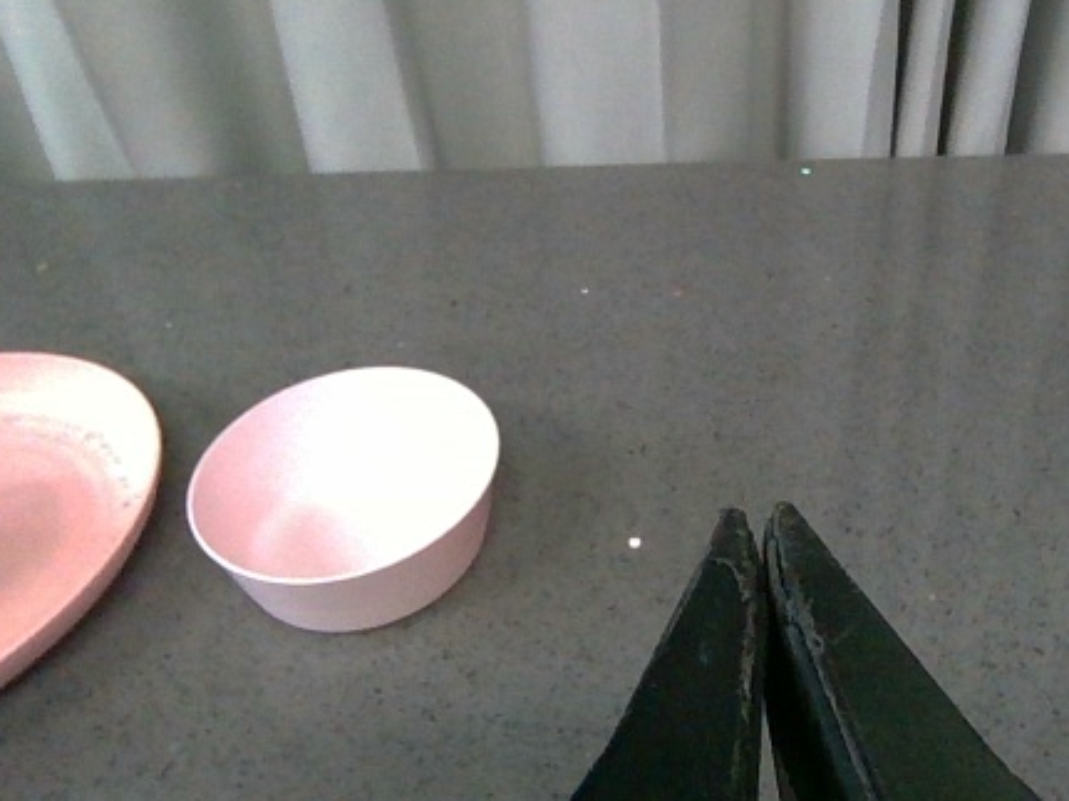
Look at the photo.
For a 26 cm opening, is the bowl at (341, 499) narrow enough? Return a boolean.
True
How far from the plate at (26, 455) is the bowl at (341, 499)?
15.9 cm.
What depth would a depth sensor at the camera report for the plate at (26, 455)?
45.1 cm.
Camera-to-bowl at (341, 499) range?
42.4 cm.
